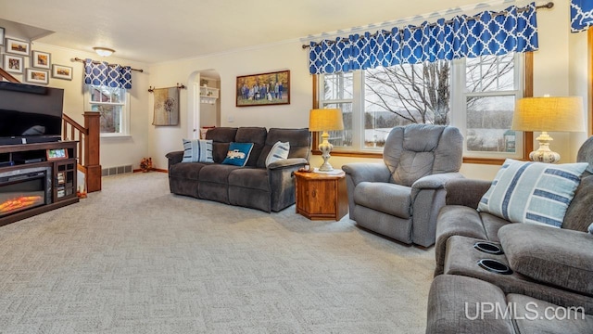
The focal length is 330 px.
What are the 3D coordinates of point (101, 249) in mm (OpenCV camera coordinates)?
(-1575, 662, 2660)

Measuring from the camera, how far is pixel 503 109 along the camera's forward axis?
3537 millimetres

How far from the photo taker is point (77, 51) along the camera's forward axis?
578cm

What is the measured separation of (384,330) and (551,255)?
2.74 ft

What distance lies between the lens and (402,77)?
413 centimetres

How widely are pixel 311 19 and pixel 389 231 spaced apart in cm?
271

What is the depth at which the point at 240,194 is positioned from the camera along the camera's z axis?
400 centimetres

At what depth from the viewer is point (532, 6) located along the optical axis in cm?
320

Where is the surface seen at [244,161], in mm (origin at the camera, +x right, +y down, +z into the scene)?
(-717, -70, 4512)

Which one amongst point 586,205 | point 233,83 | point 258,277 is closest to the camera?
point 586,205

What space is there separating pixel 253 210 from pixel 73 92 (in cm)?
429

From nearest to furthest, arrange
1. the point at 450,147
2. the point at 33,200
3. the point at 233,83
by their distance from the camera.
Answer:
the point at 450,147 → the point at 33,200 → the point at 233,83

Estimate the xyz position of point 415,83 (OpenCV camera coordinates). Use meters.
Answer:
(1.46, -1.03, 4.04)

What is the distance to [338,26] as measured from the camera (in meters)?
4.30

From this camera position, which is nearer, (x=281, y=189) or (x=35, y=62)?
(x=281, y=189)

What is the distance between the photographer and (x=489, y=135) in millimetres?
3611

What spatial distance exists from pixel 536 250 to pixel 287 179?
300 centimetres

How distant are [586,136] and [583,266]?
2.43 metres

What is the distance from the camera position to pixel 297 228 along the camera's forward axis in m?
3.27

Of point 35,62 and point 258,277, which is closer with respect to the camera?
point 258,277

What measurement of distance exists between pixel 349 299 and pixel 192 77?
5.68 m

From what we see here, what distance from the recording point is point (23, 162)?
12.0 ft

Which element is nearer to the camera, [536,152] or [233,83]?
[536,152]
